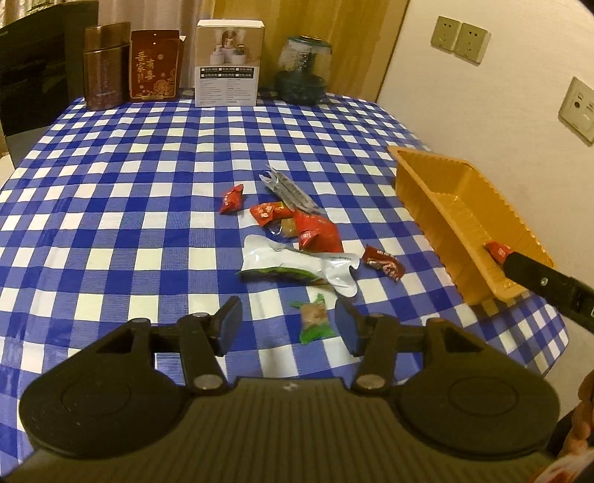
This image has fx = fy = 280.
How far is the surface at (438, 346) from where the picture was taken? Roughly is fine. Write numbers in words.

Seventy millimetres

Depth comparison between the surface at (394, 88) and the surface at (56, 205): which is farther?

The surface at (394, 88)

How far away from the viewer does the surface at (428, 305) sit? Roughly is fine. Write numbers in words.

Two hundred sixty-nine millimetres

For this image, determine the depth of the surface at (177, 230). Roughly is fine. Write numbers in words.

Two hundred eighty-six millimetres

What is the depth value of the surface at (263, 197)? Roughly is fine. Write numbers in words.

Three hundred forty-eight millimetres

Is the surface at (404, 368) at less than 510 millimetres from the camera? Answer yes or no.

Yes

